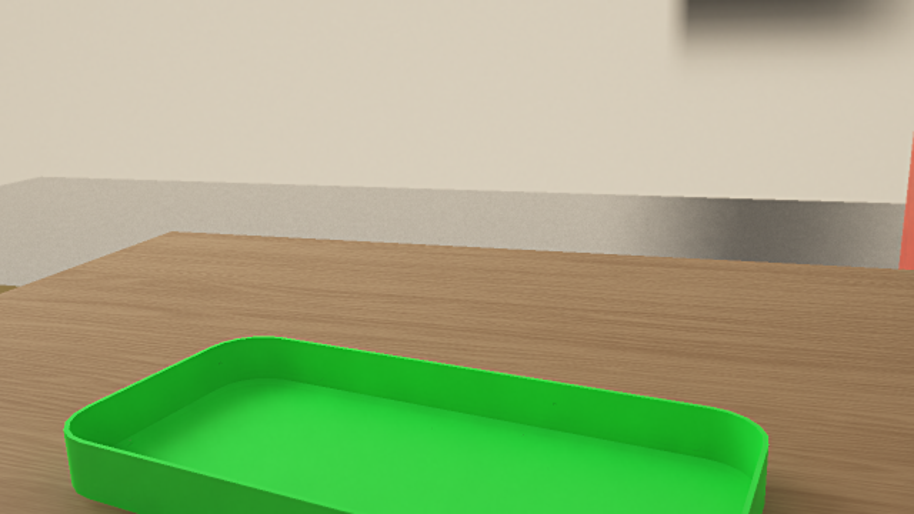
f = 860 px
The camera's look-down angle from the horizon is 15°.
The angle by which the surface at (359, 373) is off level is 90°.
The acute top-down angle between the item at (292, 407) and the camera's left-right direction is 26°.
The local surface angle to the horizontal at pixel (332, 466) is 0°.
